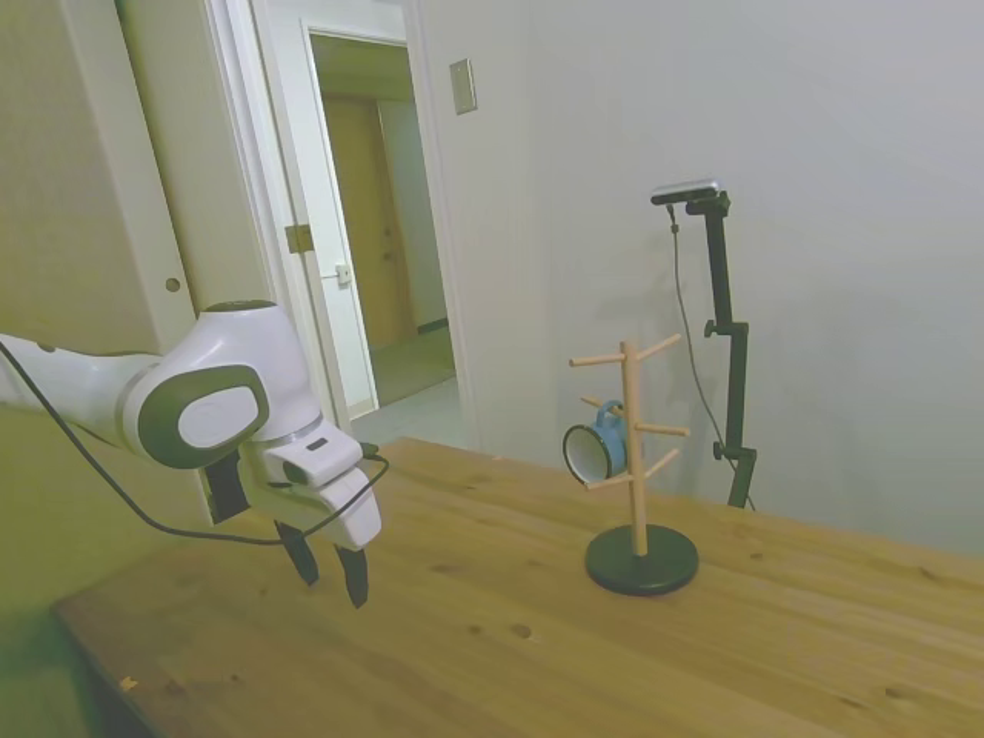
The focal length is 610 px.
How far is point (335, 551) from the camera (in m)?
0.65
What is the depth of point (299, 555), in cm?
71.2
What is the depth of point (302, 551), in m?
0.71
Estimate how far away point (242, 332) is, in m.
0.56
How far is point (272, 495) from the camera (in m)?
0.67
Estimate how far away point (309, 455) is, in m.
0.59
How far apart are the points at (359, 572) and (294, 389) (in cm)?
21.9
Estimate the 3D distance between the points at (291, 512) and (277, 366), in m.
0.18
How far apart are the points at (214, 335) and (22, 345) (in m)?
0.15
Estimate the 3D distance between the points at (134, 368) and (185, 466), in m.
0.11
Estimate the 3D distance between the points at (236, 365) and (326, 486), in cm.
14.3
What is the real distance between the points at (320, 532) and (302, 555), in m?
0.10
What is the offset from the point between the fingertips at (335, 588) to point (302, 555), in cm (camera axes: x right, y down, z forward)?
-4.2, -3.5, 0.8
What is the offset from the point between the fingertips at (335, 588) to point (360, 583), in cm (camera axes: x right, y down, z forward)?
3.7, -1.9, -3.8
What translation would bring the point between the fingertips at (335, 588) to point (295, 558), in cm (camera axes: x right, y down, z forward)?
-4.9, -3.2, 0.7
